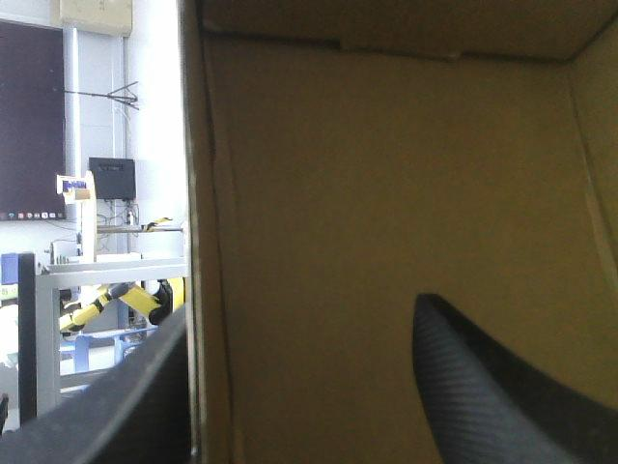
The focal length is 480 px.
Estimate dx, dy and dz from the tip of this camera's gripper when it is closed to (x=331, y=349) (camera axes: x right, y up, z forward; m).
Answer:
(0.006, -0.010, 0.020)

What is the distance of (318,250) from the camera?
14.6 centimetres

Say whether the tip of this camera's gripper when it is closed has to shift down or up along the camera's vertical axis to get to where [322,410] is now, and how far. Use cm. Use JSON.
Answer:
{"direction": "down", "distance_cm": 2.5}

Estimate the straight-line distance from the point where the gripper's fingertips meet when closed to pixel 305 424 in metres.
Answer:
0.031

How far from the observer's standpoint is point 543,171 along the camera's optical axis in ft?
0.580

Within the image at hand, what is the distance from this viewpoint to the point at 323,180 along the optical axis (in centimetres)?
15.2

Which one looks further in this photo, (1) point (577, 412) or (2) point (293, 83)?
(2) point (293, 83)

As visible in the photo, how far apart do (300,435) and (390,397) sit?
0.029 metres

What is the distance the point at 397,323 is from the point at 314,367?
1.17 inches

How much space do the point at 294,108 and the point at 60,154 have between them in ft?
16.698

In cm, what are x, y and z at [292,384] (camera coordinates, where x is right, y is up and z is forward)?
(-0.4, -4.9, 13.4)

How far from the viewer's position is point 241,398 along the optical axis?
0.424 feet

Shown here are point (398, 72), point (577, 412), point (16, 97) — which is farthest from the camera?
point (16, 97)

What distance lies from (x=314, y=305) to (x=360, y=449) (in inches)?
1.62

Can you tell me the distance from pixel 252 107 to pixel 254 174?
0.022 m

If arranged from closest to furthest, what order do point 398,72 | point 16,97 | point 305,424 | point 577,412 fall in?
point 577,412 < point 305,424 < point 398,72 < point 16,97

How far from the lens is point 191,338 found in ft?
0.310

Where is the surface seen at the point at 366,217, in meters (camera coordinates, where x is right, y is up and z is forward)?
(0.020, -0.003, 0.153)

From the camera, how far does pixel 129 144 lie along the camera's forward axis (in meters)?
4.971

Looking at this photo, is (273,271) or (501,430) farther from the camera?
(273,271)

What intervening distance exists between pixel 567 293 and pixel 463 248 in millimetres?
42

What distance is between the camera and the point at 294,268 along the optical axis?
5.60 inches

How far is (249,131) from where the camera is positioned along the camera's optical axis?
147 mm

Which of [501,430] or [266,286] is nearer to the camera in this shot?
[501,430]

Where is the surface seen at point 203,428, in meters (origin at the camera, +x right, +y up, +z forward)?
(-0.019, -0.041, 0.091)

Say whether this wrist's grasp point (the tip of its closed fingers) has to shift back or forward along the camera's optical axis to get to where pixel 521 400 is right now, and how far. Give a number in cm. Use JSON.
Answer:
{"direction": "back", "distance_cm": 4.8}

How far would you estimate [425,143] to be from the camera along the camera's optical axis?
165 mm
